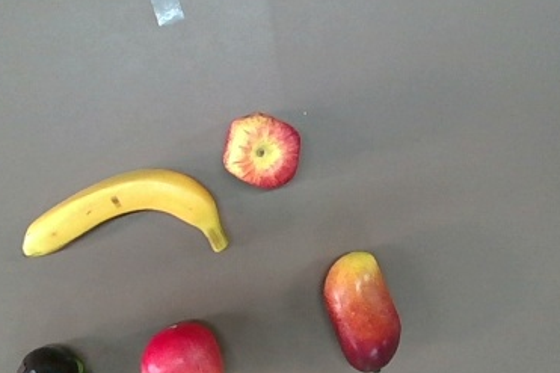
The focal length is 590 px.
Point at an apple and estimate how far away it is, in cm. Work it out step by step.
Location: (263, 144)
Edge pixels: (227, 136), (296, 164)
Size in pixels = √((296 - 227)² + (164 - 136)²) = 74 px
Real size ≈ 6.4 cm
Distance = focal length × real size / size in pixels = 590 × 6.4 / 74 = 51.0 cm
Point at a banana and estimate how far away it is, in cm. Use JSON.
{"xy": [150, 189], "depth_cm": 52.9}
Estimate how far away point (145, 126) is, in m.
0.551
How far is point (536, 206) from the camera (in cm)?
59.6
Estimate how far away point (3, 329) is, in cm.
58.0
